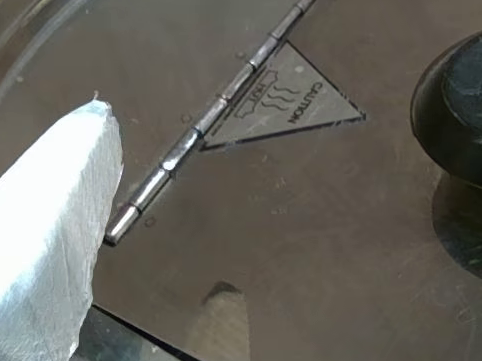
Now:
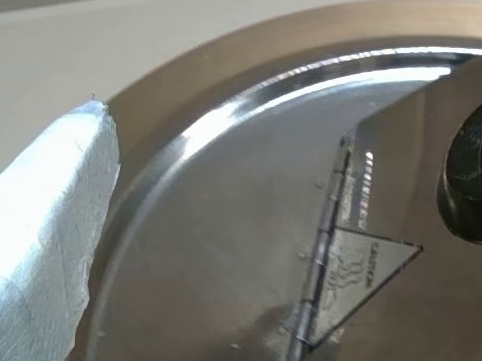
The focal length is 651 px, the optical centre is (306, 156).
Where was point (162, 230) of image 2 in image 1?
[117, 4]
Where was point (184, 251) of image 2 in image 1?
[131, 27]
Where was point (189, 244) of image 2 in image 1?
[138, 22]
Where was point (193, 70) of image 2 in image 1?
out of view
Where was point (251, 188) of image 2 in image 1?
out of view
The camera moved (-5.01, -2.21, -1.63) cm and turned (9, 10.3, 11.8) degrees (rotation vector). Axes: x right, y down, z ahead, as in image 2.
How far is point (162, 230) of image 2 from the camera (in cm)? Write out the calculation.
Match in image 1: (117, 4)
Lens distortion: small
With the camera's turn undone = (117, 4) rotated by (-9, -10.3, -11.8) degrees = (-31, 157)
Parallax in x = -31 - 162 = -193 px
Pixels from centre = -31 - 306 = -337 px
Depth = (focal length * move right - pixels from centre * move ahead) / parallax = (651 * (-5.01) - (-337) * (-1.63)) / (-193) = (-3261.51 - 549.31) / (-193) = -3810.82 / (-193) = 19.7 cm
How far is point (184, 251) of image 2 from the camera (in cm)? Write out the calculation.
Match in image 1: (131, 27)
Lens distortion: small
With the camera's turn undone = (131, 27) rotated by (-9, -10.3, -11.8) degrees = (-12, 178)
Parallax in x = -12 - 184 = -196 px
Pixels from centre = -12 - 306 = -318 px
Depth = (focal length * move right - pixels from centre * move ahead) / parallax = (651 * (-5.01) - (-318) * (-1.63)) / (-196) = (-3261.51 - 518.34) / (-196) = -3779.85 / (-196) = 19.3 cm
